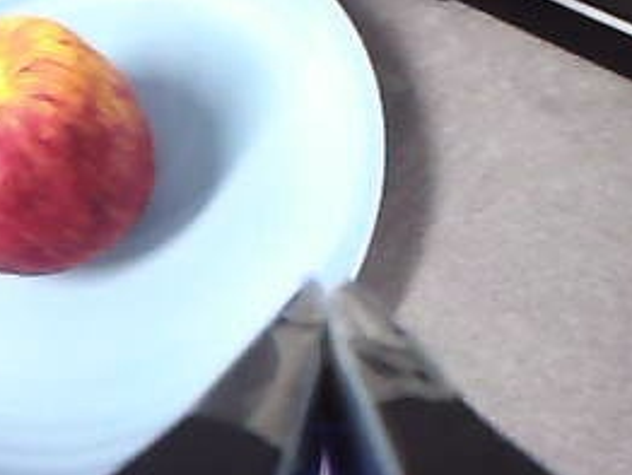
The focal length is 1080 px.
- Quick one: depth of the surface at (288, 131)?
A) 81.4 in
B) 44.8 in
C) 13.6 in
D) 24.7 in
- C) 13.6 in
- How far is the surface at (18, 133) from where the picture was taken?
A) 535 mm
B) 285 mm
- B) 285 mm
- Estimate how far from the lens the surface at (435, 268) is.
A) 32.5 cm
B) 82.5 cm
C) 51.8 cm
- A) 32.5 cm
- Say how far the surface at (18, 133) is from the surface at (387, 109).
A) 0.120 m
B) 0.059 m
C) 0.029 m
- A) 0.120 m
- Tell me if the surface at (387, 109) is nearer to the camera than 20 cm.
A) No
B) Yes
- A) No
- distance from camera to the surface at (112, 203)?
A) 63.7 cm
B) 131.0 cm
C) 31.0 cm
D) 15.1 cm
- C) 31.0 cm
